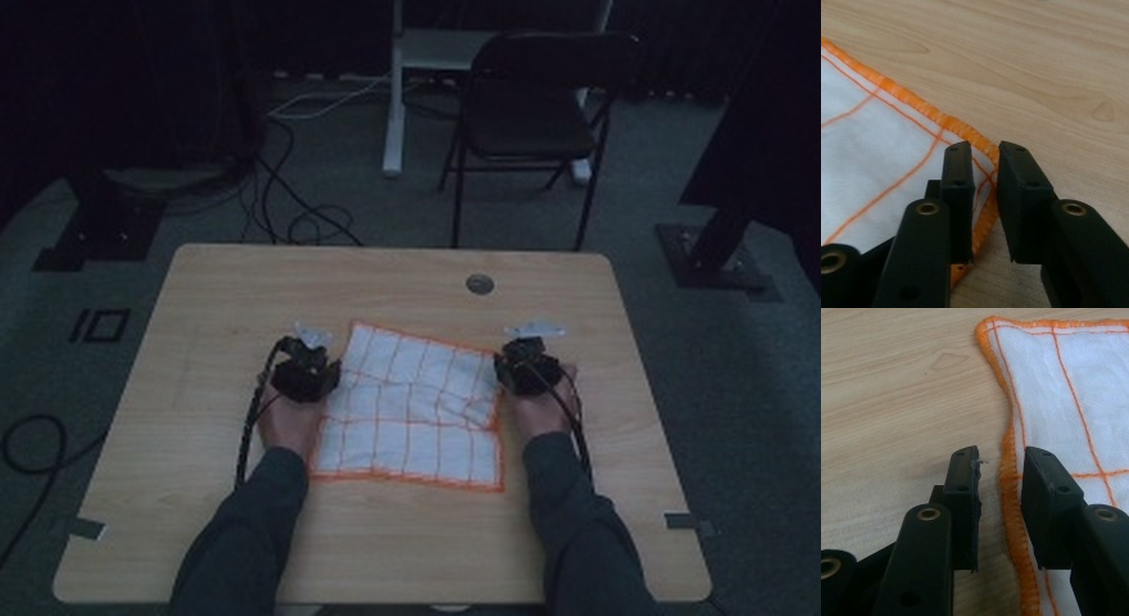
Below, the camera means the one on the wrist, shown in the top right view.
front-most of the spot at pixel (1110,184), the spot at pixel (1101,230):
The spot at pixel (1101,230).
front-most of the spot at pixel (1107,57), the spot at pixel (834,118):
The spot at pixel (834,118).
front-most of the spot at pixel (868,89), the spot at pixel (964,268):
The spot at pixel (964,268).
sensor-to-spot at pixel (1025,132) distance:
0.14 m.
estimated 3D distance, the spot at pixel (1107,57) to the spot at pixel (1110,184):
0.09 m.
